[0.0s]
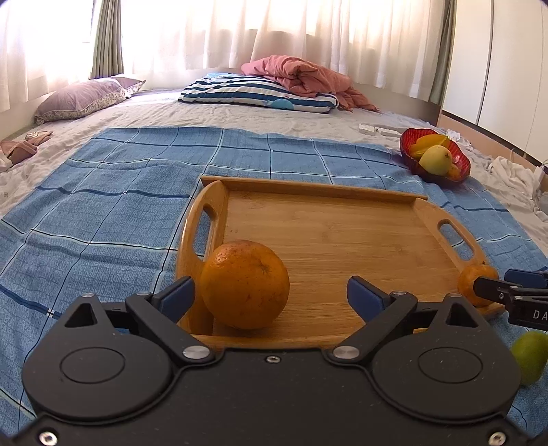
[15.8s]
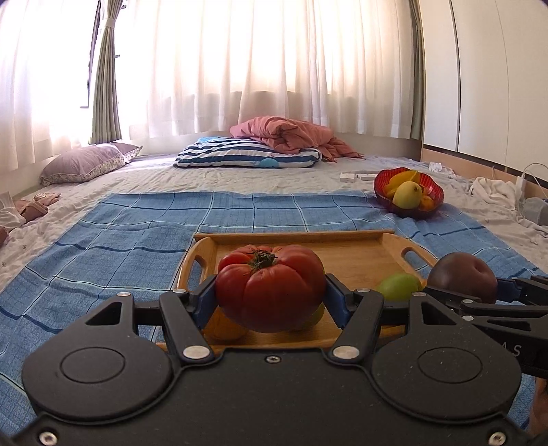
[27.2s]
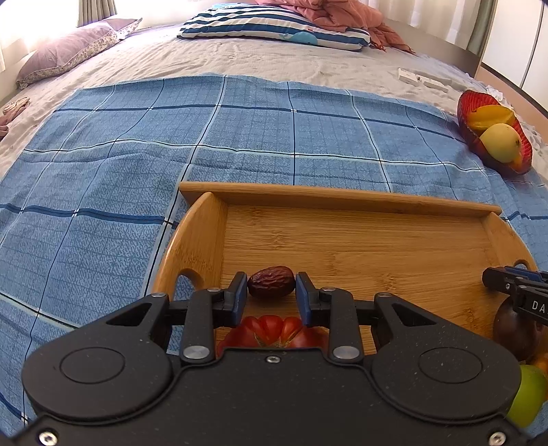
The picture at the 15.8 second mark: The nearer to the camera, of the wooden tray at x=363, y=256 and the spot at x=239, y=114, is the wooden tray at x=363, y=256.
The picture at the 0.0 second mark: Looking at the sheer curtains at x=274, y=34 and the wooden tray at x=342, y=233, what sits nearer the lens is the wooden tray.
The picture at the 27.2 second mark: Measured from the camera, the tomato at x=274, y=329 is 0.122 meters away.
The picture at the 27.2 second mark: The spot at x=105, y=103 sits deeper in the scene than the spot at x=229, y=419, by 0.293 meters.
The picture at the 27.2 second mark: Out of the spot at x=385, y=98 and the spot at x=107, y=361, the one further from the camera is the spot at x=385, y=98.
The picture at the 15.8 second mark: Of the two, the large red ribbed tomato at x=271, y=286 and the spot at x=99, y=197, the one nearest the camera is the large red ribbed tomato at x=271, y=286.
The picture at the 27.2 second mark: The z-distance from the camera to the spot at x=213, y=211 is 0.197 meters.
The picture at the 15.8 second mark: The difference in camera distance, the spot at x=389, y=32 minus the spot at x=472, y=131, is 0.359 meters.
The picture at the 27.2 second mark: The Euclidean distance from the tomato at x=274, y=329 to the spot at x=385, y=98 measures 0.439 meters.
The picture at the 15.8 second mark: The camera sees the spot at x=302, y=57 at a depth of 1.476 meters.
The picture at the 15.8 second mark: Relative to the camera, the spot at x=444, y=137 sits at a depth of 1.313 meters.
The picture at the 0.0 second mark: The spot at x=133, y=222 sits 0.280 meters from the camera.
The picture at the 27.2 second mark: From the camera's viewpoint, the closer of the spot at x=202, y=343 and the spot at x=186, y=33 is the spot at x=202, y=343.
